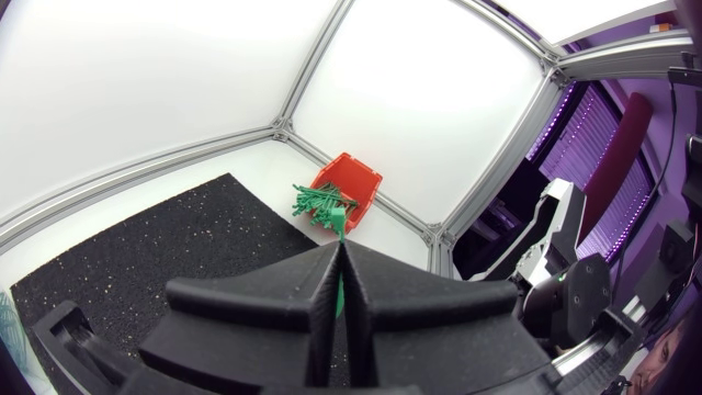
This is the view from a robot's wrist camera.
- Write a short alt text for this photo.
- Robot gripper inside a white-walled enclosure
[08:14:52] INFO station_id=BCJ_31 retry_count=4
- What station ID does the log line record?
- The station ID in the log line is BCJ_31.
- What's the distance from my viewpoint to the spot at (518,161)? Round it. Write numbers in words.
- twenty-six inches
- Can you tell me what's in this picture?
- A wide-angle view past a black gripper shows a speckled dark mat, a red bin and some thin green items inside a white-panelled metal frame, with a purple-lit room to the right.
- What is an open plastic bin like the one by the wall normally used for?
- Storing small parts
